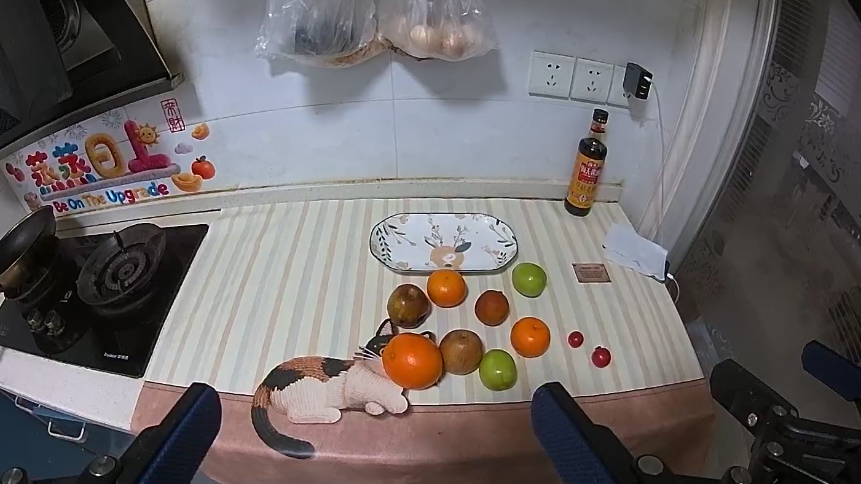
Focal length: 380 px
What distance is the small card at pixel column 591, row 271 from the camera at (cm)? About 63 centimetres
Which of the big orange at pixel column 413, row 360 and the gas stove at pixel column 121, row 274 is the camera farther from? The gas stove
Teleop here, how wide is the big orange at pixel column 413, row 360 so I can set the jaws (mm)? About 80 millimetres
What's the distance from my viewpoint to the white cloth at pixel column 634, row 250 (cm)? About 63 centimetres
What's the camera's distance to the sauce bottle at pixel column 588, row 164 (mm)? About 641 millimetres
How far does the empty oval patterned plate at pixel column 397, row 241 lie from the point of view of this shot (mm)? About 707 millimetres
